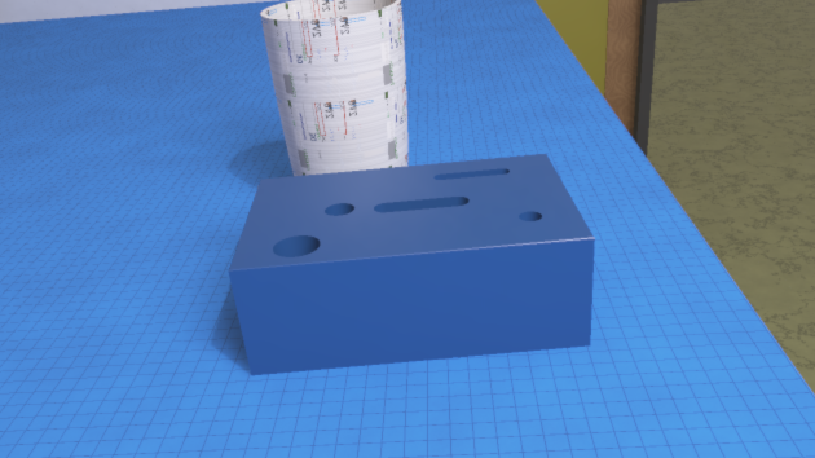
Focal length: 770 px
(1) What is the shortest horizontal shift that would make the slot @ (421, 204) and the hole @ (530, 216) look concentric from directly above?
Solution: roughly 2.7 inches
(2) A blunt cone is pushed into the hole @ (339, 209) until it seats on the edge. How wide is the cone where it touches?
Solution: roughly 0.7 inches
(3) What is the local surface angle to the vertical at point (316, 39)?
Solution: roughly 0 deg
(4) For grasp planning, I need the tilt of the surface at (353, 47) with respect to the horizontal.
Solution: roughly 89 deg
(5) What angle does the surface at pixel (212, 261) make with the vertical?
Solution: roughly 90 deg
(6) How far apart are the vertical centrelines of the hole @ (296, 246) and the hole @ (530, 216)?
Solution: roughly 5.3 inches
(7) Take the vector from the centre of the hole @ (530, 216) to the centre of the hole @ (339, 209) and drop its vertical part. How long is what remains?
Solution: roughly 4.6 inches
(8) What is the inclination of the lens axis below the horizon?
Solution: roughly 25 deg
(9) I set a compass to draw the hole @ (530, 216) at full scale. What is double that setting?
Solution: roughly 0.5 inches
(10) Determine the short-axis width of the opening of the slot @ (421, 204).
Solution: roughly 0.6 inches
